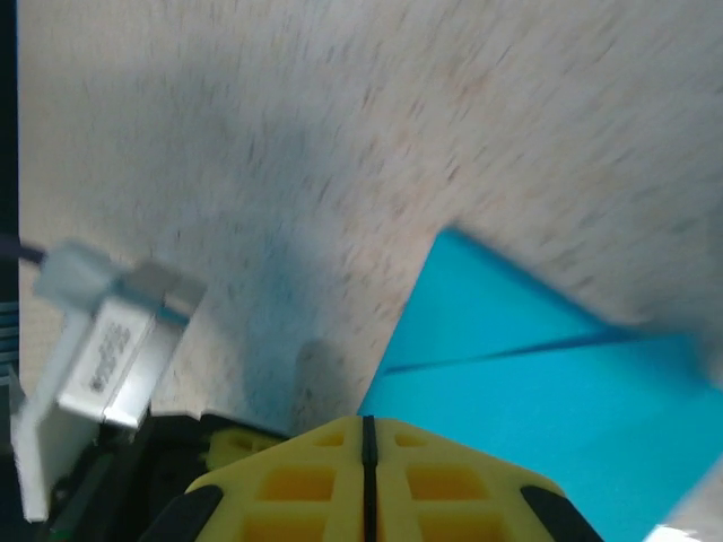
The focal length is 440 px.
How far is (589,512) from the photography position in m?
0.123

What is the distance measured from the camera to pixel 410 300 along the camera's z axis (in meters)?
0.158

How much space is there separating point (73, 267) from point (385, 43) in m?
0.126

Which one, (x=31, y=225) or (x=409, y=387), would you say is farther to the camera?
(x=31, y=225)

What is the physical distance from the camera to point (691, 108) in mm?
103

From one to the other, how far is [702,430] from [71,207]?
0.465m

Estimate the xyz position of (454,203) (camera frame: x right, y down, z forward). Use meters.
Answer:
(0.030, -0.024, 0.145)

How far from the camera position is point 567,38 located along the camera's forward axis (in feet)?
0.391

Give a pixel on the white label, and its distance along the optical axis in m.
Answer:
[107,363], 0.126 m

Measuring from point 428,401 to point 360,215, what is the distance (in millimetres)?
74

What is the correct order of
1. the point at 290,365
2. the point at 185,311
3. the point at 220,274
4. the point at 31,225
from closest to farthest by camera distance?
the point at 185,311, the point at 290,365, the point at 220,274, the point at 31,225

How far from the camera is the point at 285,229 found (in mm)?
202

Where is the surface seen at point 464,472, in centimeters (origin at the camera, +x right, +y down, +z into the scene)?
(1.6, 3.1, 6.9)

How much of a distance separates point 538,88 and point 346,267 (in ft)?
0.303

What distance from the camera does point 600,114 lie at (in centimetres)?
11.5

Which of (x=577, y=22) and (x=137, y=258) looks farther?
(x=137, y=258)

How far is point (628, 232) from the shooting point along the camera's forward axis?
0.369 ft

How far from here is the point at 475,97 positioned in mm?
138
